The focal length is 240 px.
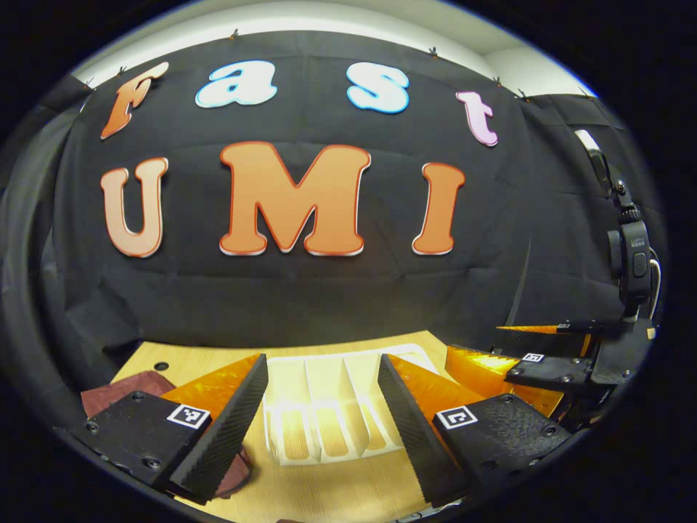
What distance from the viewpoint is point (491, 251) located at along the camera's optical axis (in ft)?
2.599

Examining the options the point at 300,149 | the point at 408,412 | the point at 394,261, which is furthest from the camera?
the point at 394,261

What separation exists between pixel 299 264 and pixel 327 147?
1.118 feet

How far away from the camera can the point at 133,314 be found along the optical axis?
472mm

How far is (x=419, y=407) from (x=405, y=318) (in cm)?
73.1

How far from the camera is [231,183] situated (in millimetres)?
452

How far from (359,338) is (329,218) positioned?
1.549 ft

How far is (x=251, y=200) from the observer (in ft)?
1.566

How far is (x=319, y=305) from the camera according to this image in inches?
25.81

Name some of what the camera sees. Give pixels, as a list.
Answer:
- maroon schoolbag (120,392)
- wooden counter (320,493)
- white bookshelf (327,406)

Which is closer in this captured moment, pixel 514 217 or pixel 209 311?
pixel 209 311

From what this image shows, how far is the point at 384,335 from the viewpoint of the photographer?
0.784 meters

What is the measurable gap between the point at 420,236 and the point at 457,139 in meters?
0.383

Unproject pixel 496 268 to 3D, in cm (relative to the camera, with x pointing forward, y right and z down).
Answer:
(82.8, 61.8, 2.8)

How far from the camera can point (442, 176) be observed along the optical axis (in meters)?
0.601

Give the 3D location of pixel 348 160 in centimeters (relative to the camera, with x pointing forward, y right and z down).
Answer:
(51.1, 0.5, -27.4)

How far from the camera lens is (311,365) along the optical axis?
1.434 ft

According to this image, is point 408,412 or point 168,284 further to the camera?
point 168,284
